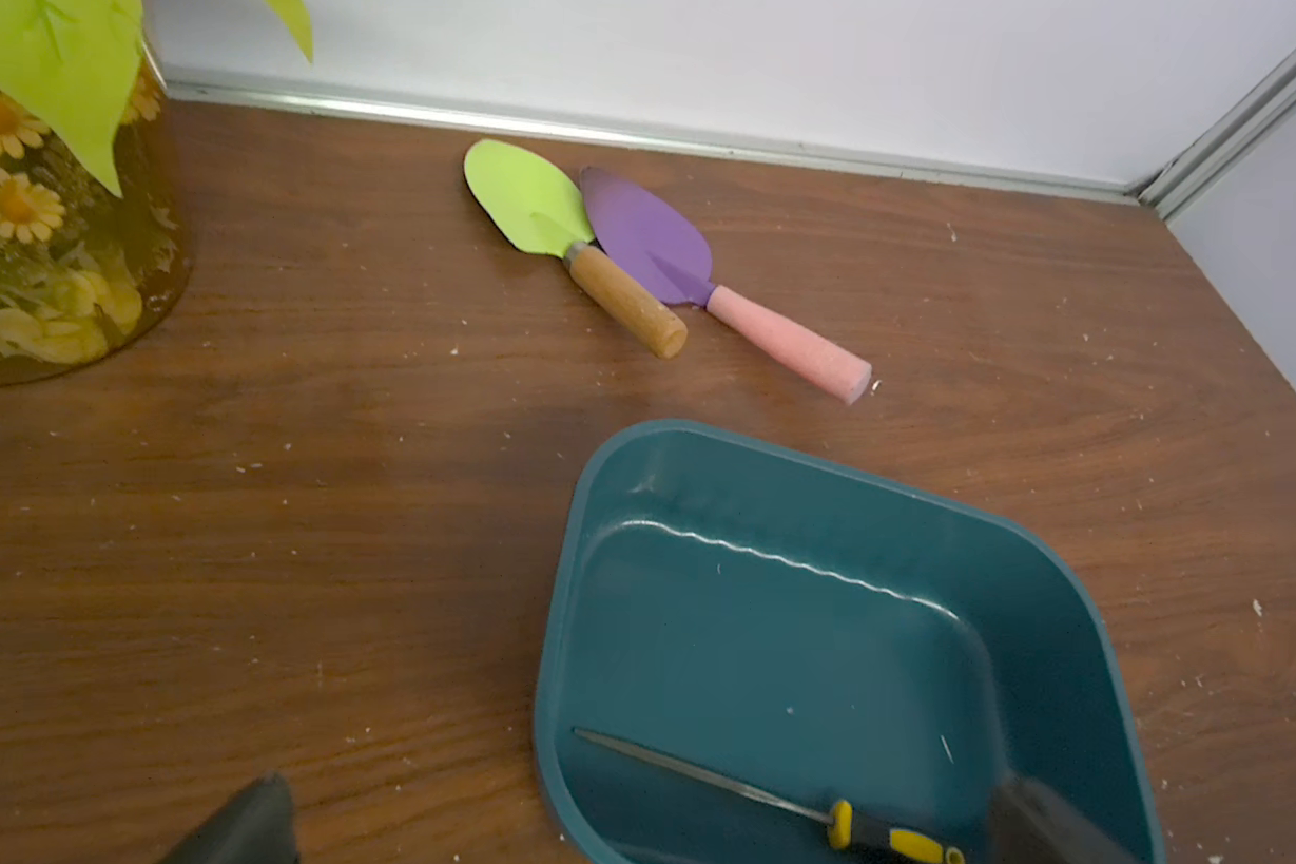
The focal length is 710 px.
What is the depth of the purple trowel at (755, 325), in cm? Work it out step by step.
True size ≈ 20.8 cm
Edges: (580, 185), (852, 402)
Apparent size = √((852 - 580)² + (402 - 185)²) = 348 px
Distance from the camera = focal length · true size / apparent size = 710 · 20.8 / 348 = 42.4 cm
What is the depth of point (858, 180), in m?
0.58
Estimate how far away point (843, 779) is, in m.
0.31
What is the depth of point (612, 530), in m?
0.34
